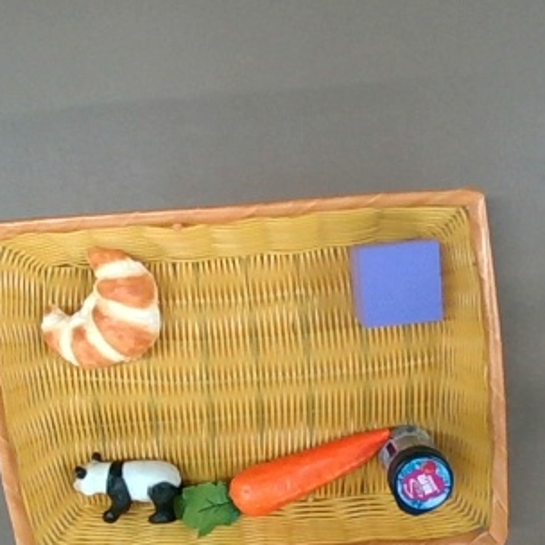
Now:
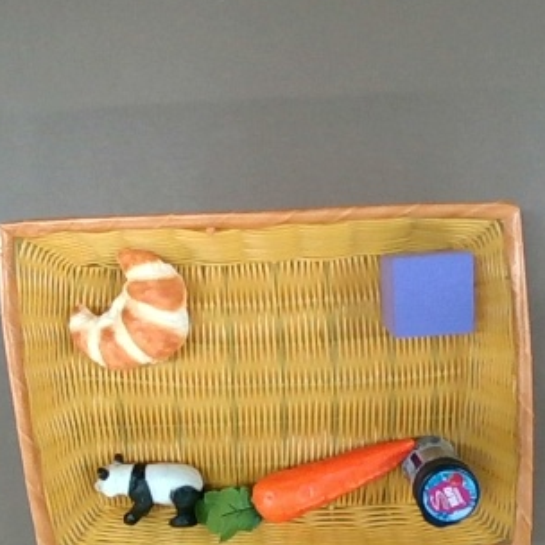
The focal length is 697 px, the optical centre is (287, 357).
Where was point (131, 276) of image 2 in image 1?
[101, 275]
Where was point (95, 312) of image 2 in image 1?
[68, 312]
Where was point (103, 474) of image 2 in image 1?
[81, 473]
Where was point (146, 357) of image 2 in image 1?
[118, 355]
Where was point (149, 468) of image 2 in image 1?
[126, 466]
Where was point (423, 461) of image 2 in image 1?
[398, 450]
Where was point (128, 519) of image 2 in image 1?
[107, 517]
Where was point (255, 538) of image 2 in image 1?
[234, 532]
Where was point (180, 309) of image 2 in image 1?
[150, 306]
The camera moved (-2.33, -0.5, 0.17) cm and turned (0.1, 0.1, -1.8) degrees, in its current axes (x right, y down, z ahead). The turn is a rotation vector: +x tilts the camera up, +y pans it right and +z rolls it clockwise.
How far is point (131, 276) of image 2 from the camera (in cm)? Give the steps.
In image 1: (101, 275)
Lens distortion: small
Without the rotation = (101, 275) rotated by (-0.1, -0.1, 1.8) degrees = (102, 270)
Parallax in x = 102 − 131 = -29 px
Pixels from centre = 102 − 287 = -185 px
Depth = (focal length × move right − pixels from centre × move ahead) ÷ parallax = (697 × (-2.33) − (-185) × 0.17) ÷ (-29) = (-1624.01 − (-31.45)) ÷ (-29) = -1592.56 ÷ (-29) = 54.9 cm
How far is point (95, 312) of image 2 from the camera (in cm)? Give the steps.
In image 1: (68, 312)
Lens distortion: small
Without the rotation = (68, 312) rotated by (-0.1, -0.1, 1.8) degrees = (68, 306)
Parallax in x = 68 − 95 = -27 px
Pixels from centre = 68 − 287 = -219 px
Depth = (focal length × move right − pixels from centre × move ahead) ÷ parallax = (697 × (-2.33) − (-219) × 0.17) ÷ (-27) = (-1624.01 − (-37.23)) ÷ (-27) = -1586.78 ÷ (-27) = 58.8 cm
